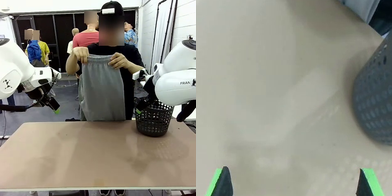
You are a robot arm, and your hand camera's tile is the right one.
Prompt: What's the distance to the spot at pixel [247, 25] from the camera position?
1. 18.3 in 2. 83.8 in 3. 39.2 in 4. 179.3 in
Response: 1

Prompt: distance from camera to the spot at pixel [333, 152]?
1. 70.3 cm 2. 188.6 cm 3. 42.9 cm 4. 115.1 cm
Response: 3

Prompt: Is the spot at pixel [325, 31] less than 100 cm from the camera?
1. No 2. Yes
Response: 2

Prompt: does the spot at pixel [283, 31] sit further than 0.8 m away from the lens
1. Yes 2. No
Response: 2

